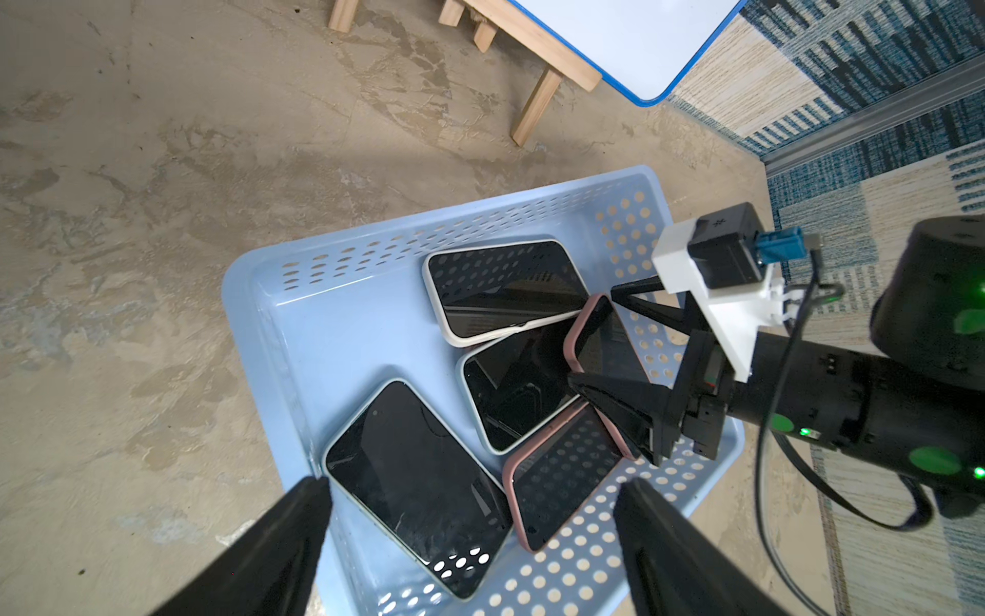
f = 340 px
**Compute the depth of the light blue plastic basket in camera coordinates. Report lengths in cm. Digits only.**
23.0

